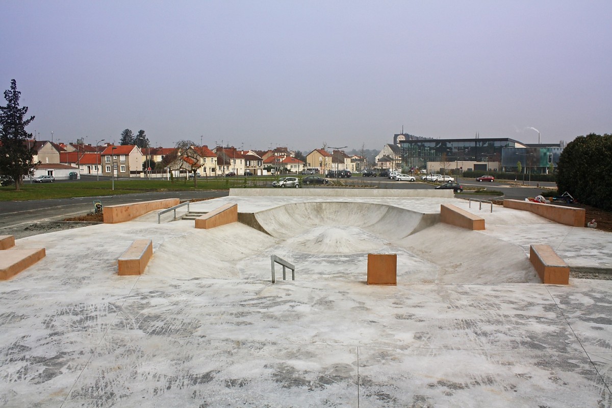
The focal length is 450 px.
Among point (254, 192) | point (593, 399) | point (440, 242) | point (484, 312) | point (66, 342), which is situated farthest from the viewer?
point (254, 192)

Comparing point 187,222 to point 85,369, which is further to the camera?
point 187,222

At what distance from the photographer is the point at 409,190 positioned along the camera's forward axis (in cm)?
3180

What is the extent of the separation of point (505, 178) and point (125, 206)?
2404 inches

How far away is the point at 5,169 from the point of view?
3688 cm

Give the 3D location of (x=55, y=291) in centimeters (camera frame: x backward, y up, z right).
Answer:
(-850, -166, -475)

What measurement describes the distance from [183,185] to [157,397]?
45.9 meters

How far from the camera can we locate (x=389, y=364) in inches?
221

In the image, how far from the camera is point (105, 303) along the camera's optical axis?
788cm

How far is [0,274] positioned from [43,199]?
2542 cm

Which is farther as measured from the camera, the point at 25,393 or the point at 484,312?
the point at 484,312

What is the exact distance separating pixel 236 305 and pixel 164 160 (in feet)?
197

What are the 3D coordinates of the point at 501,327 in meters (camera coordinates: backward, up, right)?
(-6.84, -1.88, 2.98)

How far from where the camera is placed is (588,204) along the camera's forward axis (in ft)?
80.2

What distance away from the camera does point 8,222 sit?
20.0 m

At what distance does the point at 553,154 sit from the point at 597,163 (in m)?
53.8

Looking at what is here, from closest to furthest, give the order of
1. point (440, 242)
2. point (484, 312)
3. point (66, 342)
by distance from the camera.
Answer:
point (66, 342)
point (484, 312)
point (440, 242)

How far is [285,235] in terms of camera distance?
2264cm

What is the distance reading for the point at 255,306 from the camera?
7809mm

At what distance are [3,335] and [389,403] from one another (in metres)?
5.47

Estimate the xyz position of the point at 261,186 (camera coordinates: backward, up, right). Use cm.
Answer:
(-4309, 167, -424)

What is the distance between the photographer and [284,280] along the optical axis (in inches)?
400

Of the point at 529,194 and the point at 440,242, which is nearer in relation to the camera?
the point at 440,242
